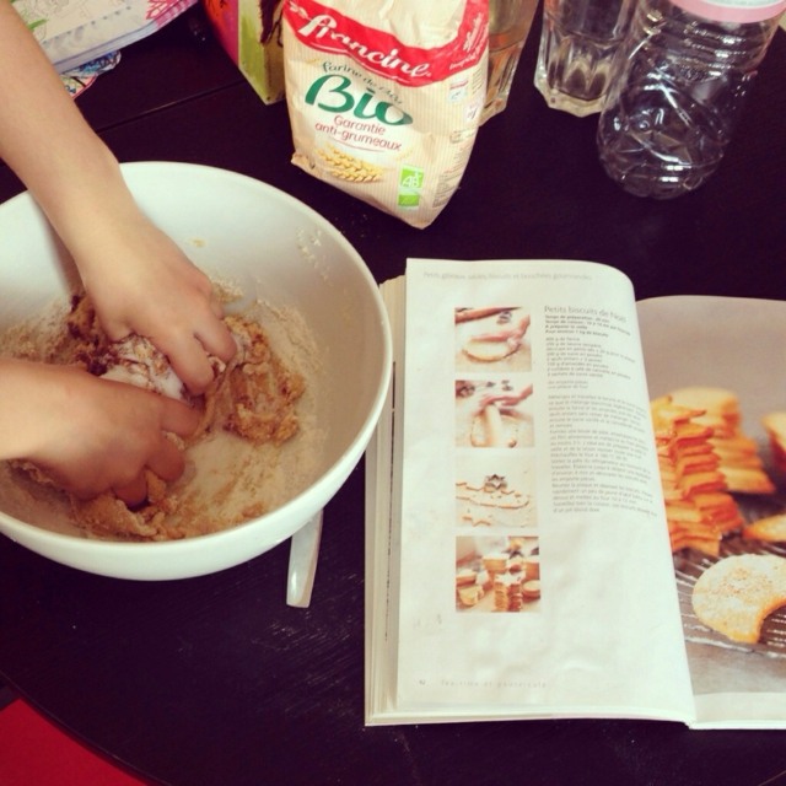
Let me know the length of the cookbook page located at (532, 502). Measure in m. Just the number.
0.230
